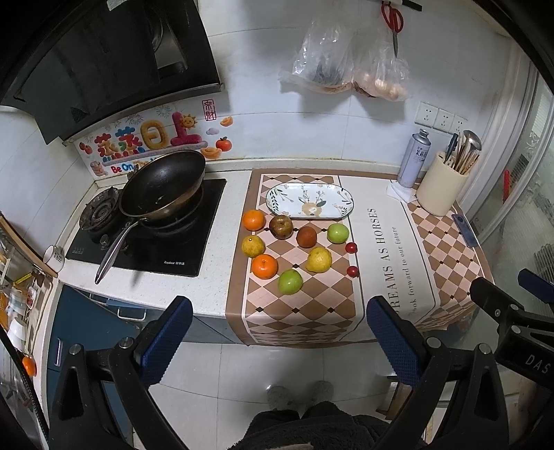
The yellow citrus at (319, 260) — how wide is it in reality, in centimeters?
My estimate is 6.2 cm.
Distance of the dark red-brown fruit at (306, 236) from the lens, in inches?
Somewhere near 21.8 in.
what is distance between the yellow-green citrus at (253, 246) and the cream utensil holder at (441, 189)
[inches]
Around 25.8 in.
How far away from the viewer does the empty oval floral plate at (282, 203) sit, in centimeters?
Its depth is about 68.0 cm.
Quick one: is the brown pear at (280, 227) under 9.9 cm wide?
yes
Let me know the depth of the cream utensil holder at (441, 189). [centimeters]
I'd say 56.0 cm.
